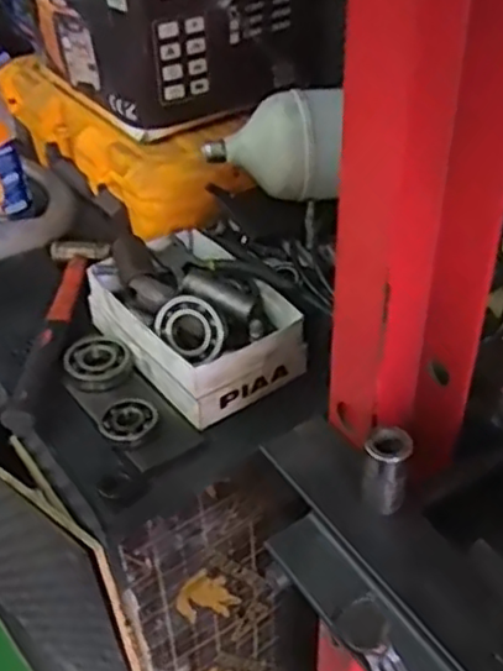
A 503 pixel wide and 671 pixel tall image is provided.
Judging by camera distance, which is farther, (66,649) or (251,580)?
(66,649)

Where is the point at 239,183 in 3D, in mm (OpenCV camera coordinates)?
(-14, -183, 948)

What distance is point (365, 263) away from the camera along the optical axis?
46.0 centimetres

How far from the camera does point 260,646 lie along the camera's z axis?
94.7 centimetres

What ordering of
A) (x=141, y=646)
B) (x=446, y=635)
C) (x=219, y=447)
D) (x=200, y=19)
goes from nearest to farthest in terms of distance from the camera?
(x=446, y=635), (x=219, y=447), (x=141, y=646), (x=200, y=19)

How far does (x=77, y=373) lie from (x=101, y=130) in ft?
1.10

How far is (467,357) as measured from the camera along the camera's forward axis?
0.53 m

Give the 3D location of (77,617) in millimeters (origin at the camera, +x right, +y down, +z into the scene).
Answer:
(-191, 310, 845)

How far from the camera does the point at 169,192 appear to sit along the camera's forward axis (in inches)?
36.02

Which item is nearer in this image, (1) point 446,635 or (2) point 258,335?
(1) point 446,635

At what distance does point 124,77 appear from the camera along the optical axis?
96.8 cm

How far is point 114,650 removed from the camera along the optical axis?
80.6 centimetres

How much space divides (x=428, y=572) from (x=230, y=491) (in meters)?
0.30

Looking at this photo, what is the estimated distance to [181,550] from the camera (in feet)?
2.44

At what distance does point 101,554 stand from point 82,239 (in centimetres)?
45.5

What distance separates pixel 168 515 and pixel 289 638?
36.6cm

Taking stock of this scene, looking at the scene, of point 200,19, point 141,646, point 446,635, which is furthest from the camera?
point 200,19

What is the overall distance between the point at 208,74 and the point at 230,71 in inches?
1.34

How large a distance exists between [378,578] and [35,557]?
45.7 centimetres

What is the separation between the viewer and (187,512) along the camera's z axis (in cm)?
71.7

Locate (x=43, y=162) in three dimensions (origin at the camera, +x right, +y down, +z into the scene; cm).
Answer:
(-30.2, -25.1, 115.9)

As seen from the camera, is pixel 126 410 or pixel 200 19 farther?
pixel 200 19

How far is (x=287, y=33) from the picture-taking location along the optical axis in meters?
1.00
